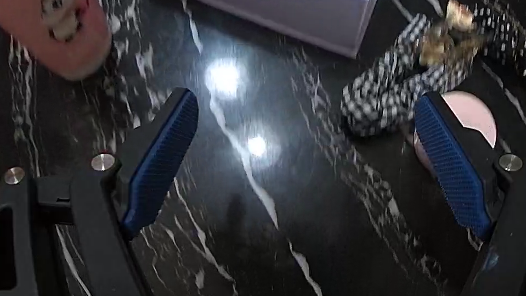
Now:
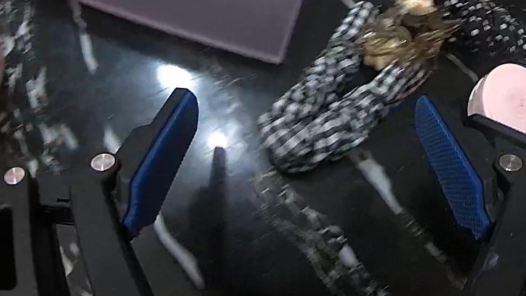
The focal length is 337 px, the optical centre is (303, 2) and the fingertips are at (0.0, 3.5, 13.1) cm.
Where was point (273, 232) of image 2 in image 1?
[340, 182]
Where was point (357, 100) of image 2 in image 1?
[412, 86]
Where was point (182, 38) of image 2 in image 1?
[275, 31]
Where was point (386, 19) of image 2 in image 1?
[437, 30]
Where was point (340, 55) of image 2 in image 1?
[401, 53]
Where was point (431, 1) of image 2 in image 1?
[472, 20]
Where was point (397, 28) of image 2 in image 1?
[445, 36]
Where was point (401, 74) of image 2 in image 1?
[445, 71]
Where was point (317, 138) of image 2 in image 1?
[384, 109]
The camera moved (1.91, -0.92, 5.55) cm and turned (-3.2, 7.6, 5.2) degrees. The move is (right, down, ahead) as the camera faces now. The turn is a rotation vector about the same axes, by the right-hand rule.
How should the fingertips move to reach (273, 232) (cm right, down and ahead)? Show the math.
In image 1: (340, 182)
Lens distortion: too large to triangulate
Depth ≈ 12.3 cm
Right of the camera ≈ -1.3 cm
Down from the camera ≈ 10.1 cm
From the fingertips = (right, down, depth) - fingertips = (-1.3, 10.1, 12.3) - (0.0, 3.5, 13.1) = (-1.3, 6.6, -0.8) cm
Between the fingers? no
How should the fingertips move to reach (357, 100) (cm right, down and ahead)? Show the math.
In image 1: (412, 86)
Lens distortion: small
Corrected for the turn = (412, 86) rotated by (3.2, -7.6, -5.2) degrees = (369, 56)
Disparity in y = 56 - 100 = -44 px
Pixels from centre = 56 - 2 = 54 px
Depth = (focal length · move down - pixels from centre · move ahead) / disparity = (337 · (-0.92) - 54 · 5.55) / (-44) = (-310.04 - 299.7) / (-44) = -609.74 / (-44) = 13.9 cm
Right of the camera ≈ 2.3 cm
Down from the camera ≈ 4.2 cm
From the fingertips = (right, down, depth) - fingertips = (2.3, 4.2, 13.9) - (0.0, 3.5, 13.1) = (2.3, 0.7, 0.8) cm
Between the fingers? maybe
